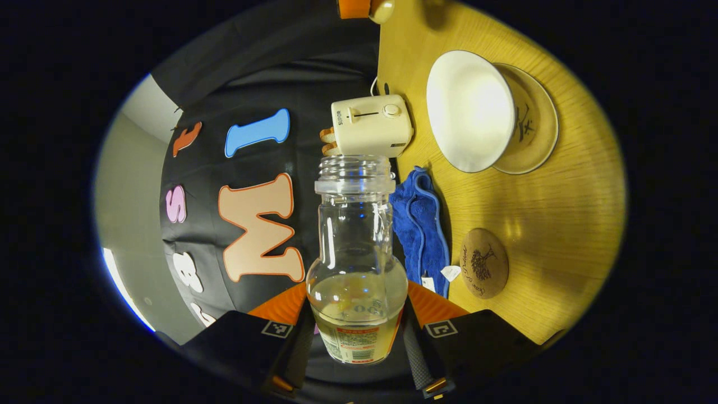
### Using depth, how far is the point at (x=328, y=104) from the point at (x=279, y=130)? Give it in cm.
Roughly 19.2 centimeters.

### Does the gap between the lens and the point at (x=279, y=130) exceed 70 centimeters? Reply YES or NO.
NO

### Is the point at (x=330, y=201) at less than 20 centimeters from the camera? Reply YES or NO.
YES

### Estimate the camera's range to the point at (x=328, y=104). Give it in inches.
Around 19.9 inches.

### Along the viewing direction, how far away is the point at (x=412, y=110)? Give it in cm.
It's roughly 30.1 centimeters from the lens.

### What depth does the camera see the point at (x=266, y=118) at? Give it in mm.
Maybe 495 millimeters.

